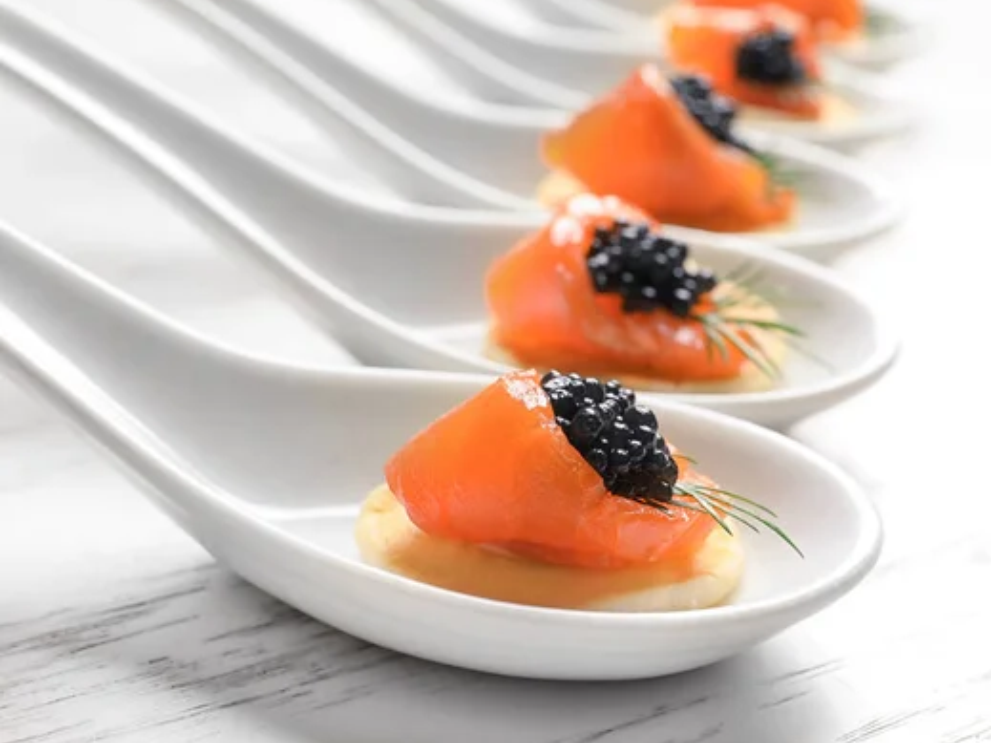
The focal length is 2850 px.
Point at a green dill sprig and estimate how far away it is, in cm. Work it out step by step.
Pixel: (728, 509)
Edge pixels: (673, 488), (802, 552)
Size in the image = √((802 − 673)² + (552 − 488)²) = 144 px
Actual size ≈ 1.6 cm
Distance from the camera = focal length × actual size / size in the image = 2850 × 1.6 / 144 = 31.7 cm
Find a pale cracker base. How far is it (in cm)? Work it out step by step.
Pixel: (543, 577)
Edge pixels: (359, 547), (734, 589)
Size in the image = √((734 − 359)² + (589 − 547)²) = 377 px
Actual size ≈ 3.9 cm
Distance from the camera = focal length × actual size / size in the image = 2850 × 3.9 / 377 = 29.5 cm
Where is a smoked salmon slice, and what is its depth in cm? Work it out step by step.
Pixel: (543, 482)
Edge pixels: (398, 451), (715, 524)
Size in the image = √((715 − 398)² + (524 − 451)²) = 325 px
Actual size ≈ 3.4 cm
Distance from the camera = focal length × actual size / size in the image = 2850 × 3.4 / 325 = 29.8 cm
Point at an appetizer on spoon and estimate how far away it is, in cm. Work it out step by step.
Pixel: (560, 505)
Edge pixels: (377, 489), (793, 543)
Size in the image = √((793 − 377)² + (543 − 489)²) = 419 px
Actual size ≈ 4.3 cm
Distance from the camera = focal length × actual size / size in the image = 2850 × 4.3 / 419 = 29.2 cm
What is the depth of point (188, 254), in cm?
39.9
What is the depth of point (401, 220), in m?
0.383
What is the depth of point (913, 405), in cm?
37.4
